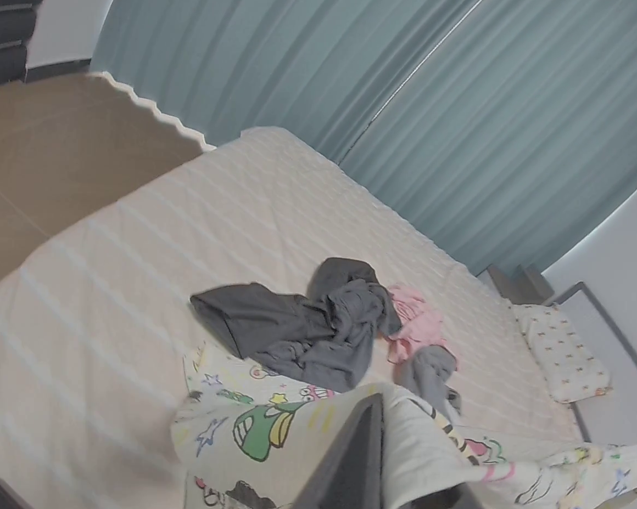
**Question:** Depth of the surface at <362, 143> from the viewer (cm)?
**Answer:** Around 145.6 cm.

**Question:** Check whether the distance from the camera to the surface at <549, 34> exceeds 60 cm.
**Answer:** Yes.

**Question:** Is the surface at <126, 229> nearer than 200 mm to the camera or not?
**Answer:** No.

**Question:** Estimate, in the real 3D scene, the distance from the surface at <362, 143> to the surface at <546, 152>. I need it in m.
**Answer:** Around 1.090 m.

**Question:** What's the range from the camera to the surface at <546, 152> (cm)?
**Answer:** Around 124.7 cm.

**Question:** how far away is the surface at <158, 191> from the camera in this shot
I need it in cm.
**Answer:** Around 58.8 cm.

